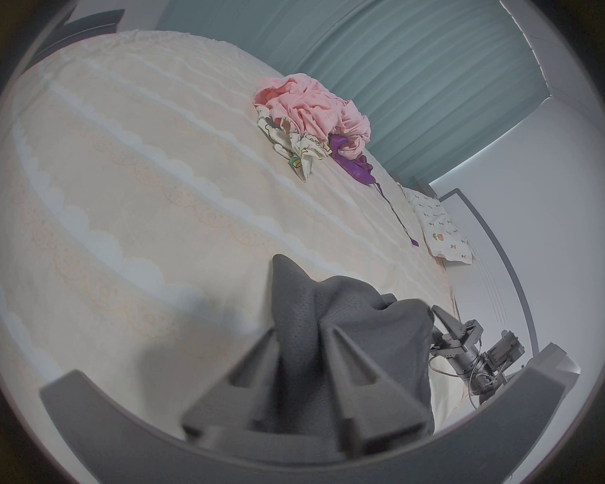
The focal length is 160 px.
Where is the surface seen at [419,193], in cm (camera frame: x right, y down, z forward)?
(93.8, -38.7, 110.3)

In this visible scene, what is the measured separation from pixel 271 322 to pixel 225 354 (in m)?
0.035

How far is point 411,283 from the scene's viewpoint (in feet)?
1.061

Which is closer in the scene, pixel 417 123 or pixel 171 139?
pixel 171 139

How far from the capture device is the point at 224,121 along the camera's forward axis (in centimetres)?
16.2

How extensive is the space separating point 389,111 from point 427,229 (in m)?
1.009

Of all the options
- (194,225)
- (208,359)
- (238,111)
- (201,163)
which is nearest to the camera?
(208,359)

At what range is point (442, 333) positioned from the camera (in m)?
0.210

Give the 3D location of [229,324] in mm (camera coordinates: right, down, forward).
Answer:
(-42, 48, 84)

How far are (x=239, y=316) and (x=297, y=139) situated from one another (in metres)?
0.221

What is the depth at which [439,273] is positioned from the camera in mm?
797

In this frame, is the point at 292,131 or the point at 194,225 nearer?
the point at 194,225

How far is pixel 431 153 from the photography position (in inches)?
46.80

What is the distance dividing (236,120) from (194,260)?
0.196m

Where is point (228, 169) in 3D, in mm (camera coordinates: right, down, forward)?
(-67, -67, 136)

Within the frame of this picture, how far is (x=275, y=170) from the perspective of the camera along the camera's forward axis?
7.14 inches

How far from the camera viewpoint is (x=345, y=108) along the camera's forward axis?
293mm

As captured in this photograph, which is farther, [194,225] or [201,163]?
[201,163]

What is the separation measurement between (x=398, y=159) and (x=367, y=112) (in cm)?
54.0

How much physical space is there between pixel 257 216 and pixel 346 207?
0.554ft

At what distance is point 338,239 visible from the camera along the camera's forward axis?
0.200 metres

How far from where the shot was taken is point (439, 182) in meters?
1.267

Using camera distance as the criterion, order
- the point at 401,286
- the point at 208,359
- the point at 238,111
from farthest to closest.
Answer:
1. the point at 401,286
2. the point at 238,111
3. the point at 208,359
